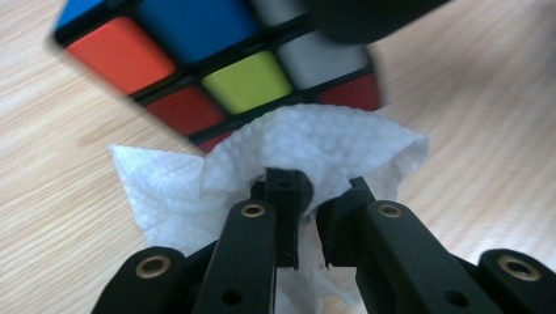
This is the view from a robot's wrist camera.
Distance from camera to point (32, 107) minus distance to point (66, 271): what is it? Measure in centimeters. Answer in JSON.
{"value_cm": 4.3}
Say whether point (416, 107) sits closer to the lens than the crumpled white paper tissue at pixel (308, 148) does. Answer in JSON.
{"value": false}
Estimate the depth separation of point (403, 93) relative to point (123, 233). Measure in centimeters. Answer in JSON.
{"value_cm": 3.0}
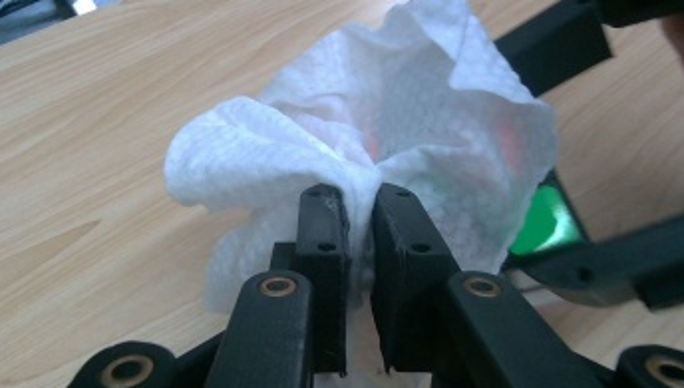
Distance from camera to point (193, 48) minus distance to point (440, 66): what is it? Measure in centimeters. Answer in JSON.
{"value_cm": 18.5}
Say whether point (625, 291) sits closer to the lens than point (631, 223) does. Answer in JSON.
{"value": true}
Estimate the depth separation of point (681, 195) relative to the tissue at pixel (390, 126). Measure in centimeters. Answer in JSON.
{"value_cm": 10.3}
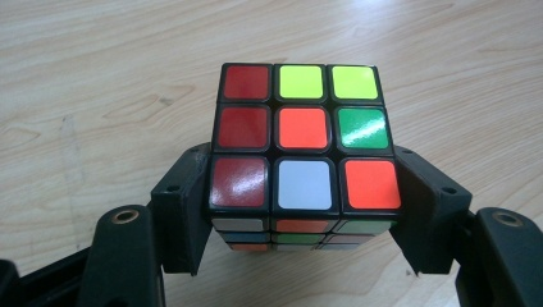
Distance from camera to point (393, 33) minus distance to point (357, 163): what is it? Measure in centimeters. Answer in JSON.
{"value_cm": 14.5}
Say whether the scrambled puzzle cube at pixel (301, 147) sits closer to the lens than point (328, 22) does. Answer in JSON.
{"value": true}
